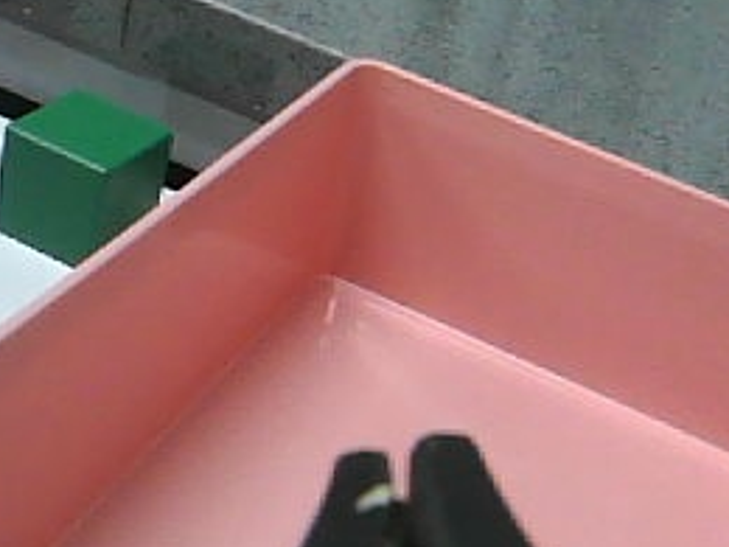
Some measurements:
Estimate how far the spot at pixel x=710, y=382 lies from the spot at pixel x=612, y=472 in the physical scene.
Roughly 5.6 centimetres

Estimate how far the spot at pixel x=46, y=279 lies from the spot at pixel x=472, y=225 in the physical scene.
Roughly 17.1 centimetres

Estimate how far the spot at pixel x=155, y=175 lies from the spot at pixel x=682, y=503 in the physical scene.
Roughly 24.8 centimetres

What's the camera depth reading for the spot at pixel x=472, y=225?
Roughly 55.6 centimetres

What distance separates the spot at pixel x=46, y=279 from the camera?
Roughly 55.4 centimetres

